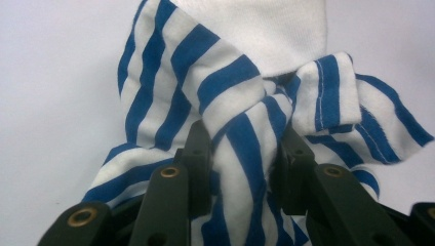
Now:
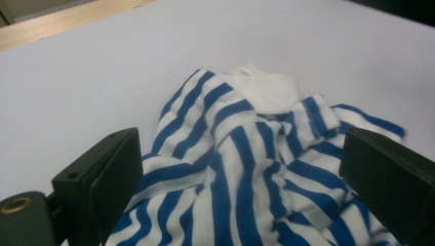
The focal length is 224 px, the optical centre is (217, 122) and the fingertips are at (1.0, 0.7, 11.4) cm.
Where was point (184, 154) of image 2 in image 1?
[170, 143]
